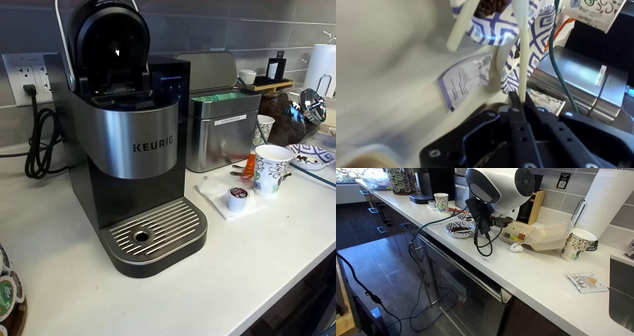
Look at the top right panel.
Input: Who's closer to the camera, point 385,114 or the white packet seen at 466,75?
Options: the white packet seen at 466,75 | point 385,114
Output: point 385,114
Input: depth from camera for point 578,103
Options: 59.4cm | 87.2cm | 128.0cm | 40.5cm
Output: 40.5cm
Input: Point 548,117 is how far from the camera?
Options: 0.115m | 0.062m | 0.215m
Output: 0.115m
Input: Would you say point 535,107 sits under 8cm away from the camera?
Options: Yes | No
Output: No
